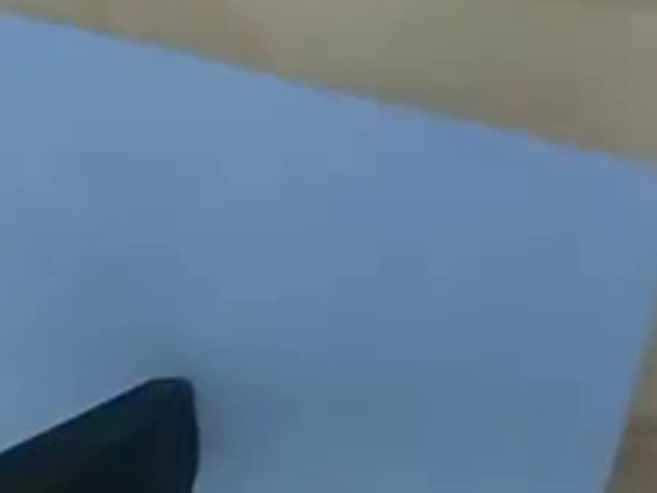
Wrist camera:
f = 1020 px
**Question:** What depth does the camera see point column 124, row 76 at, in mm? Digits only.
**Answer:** 118

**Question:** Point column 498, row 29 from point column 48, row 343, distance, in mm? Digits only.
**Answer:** 63

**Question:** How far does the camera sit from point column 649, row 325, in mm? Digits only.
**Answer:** 110

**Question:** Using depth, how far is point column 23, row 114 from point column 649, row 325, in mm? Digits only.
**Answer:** 74

